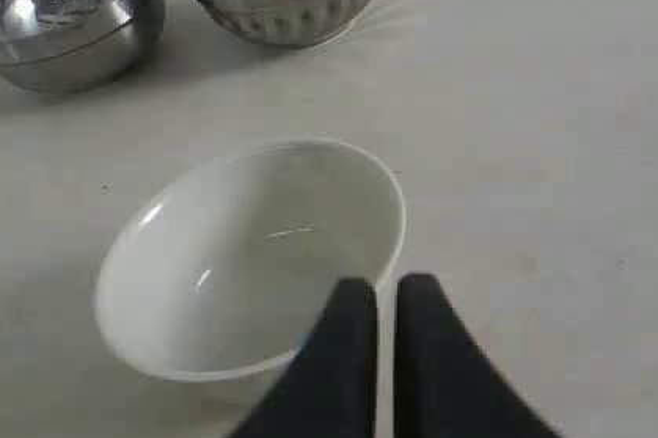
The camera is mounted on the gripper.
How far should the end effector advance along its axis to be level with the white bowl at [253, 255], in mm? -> 223 mm.
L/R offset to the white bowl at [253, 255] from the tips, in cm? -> 6.1 cm left.
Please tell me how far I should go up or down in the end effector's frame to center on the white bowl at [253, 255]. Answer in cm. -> 11.5 cm down.
